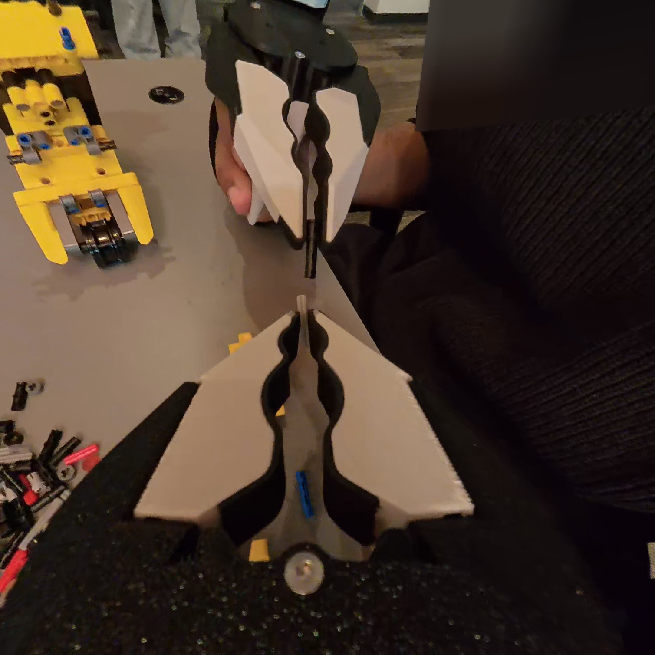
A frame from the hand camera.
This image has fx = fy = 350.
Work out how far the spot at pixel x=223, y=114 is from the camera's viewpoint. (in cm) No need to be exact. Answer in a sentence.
From the viewpoint of this photo, the spot at pixel x=223, y=114 is 20cm away.
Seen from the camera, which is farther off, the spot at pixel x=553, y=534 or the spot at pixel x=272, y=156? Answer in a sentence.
From the camera's viewpoint, the farther of the spot at pixel x=553, y=534 and the spot at pixel x=272, y=156 is the spot at pixel x=272, y=156.
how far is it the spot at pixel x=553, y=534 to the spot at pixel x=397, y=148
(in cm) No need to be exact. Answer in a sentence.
Going straight from the spot at pixel x=553, y=534 to the spot at pixel x=397, y=148 covers 37cm.
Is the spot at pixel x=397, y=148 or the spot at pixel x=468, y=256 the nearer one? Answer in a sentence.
The spot at pixel x=397, y=148 and the spot at pixel x=468, y=256 differ in depth, and the closer of them is the spot at pixel x=468, y=256.
